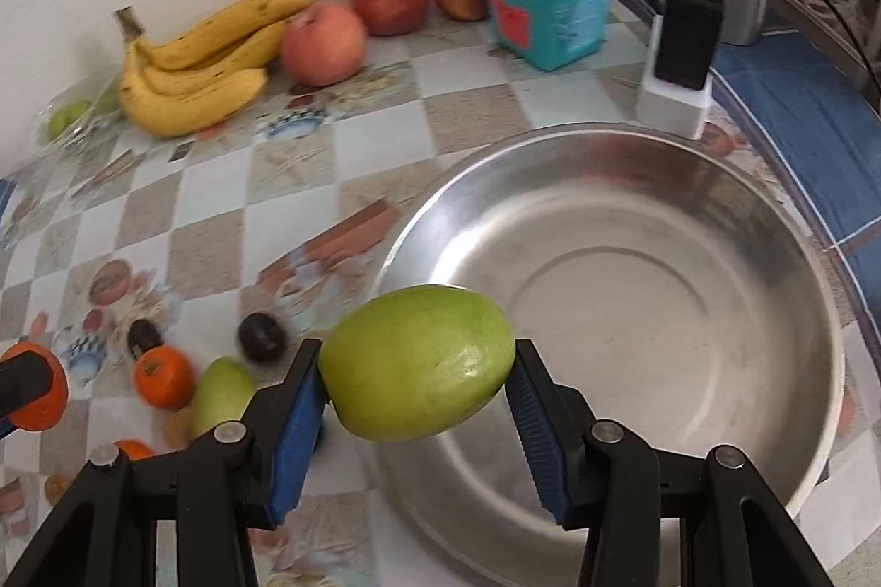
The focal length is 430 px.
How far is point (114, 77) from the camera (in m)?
0.378
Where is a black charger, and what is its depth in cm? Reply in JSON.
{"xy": [688, 50], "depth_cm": 20.5}
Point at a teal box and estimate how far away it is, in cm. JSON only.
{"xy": [546, 1], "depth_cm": 24.9}
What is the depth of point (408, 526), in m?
0.135
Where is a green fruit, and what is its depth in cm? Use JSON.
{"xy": [417, 372], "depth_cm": 9.3}
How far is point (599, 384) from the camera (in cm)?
17.9
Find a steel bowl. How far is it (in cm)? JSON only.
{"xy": [734, 206], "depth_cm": 18.6}
